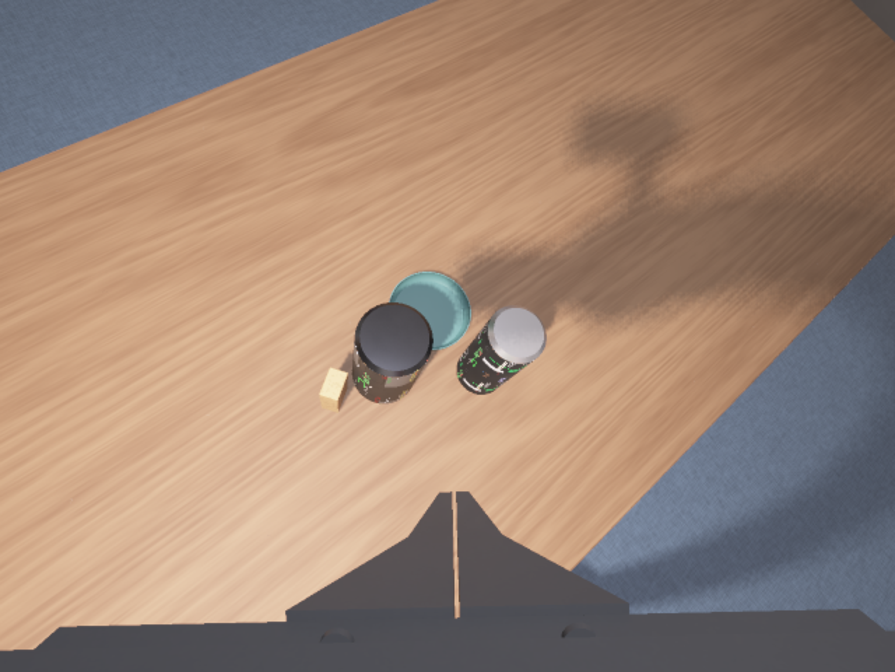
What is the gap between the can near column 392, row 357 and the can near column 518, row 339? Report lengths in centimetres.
4
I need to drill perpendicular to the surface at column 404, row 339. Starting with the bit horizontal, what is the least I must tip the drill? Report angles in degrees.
90
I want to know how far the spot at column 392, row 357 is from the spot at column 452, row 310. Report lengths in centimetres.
17
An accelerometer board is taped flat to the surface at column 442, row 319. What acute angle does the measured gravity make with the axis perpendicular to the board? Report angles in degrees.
0
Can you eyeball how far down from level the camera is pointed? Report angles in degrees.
68
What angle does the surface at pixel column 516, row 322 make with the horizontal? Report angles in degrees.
0
